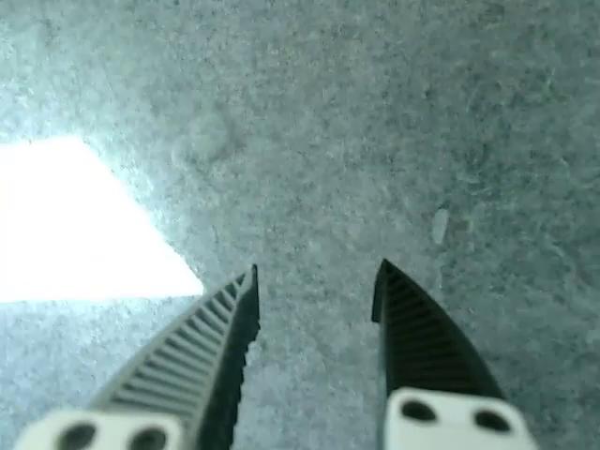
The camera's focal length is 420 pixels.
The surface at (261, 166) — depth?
Maybe 29.7 centimetres.
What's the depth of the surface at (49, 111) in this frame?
Somewhere near 32.5 centimetres.
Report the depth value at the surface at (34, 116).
Approximately 32.7 centimetres.
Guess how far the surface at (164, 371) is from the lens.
Approximately 9.1 centimetres.
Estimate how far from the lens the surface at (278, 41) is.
Maybe 30.0 centimetres.
